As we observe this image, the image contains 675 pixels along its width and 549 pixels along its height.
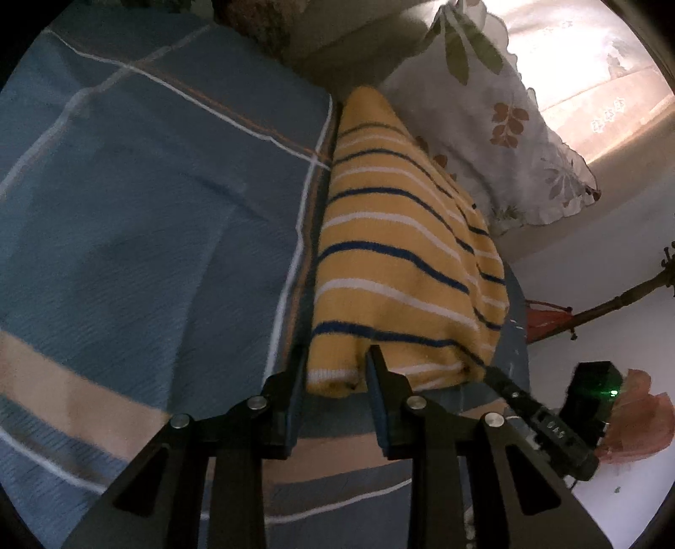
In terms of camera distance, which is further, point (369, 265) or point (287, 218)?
point (287, 218)

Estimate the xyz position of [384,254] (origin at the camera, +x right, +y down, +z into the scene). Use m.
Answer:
(0.026, -0.016, 0.137)

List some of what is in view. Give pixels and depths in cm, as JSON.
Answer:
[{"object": "garment", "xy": [408, 274], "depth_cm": 14.0}, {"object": "blue plaid bedspread", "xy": [148, 203], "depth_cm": 9.9}, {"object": "floral pillow", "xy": [498, 126], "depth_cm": 26.3}]

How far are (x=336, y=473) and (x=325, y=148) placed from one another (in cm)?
24.0

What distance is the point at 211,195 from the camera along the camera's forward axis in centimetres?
12.4

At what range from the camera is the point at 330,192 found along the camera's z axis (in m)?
0.174

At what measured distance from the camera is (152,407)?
7.5 centimetres

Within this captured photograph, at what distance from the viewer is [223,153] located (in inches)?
5.38

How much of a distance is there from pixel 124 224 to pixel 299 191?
0.374ft

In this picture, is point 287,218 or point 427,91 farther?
point 427,91

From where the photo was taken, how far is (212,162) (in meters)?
0.130

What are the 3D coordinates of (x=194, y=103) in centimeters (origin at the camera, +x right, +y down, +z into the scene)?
(-10.1, -12.8, 13.1)

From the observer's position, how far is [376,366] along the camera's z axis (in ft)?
0.340

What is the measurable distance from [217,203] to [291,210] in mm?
48

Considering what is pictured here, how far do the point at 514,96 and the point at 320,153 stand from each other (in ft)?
0.927

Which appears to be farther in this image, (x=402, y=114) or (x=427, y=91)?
(x=402, y=114)

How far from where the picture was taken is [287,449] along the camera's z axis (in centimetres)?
6.7

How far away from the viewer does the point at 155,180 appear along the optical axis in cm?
10.4
